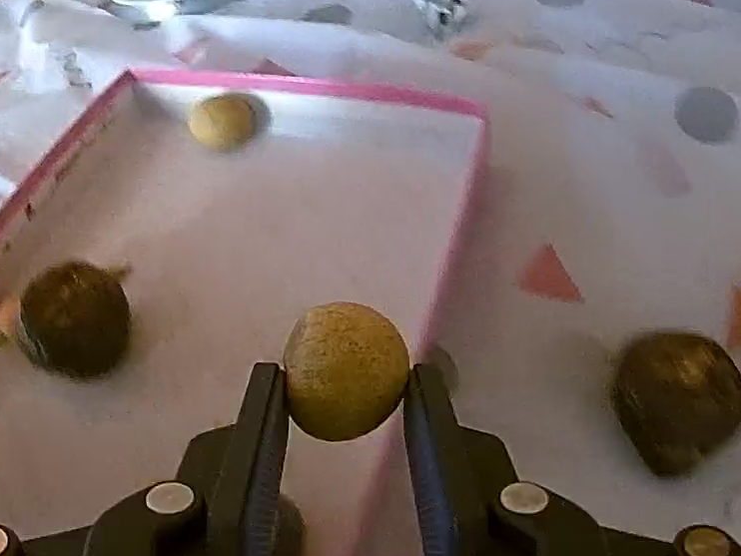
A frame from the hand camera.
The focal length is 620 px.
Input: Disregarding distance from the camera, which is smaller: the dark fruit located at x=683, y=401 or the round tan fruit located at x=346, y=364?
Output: the round tan fruit
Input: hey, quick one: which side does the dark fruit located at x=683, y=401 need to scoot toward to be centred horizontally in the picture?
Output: left
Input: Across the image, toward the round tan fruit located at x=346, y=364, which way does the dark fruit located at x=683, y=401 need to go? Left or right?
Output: left
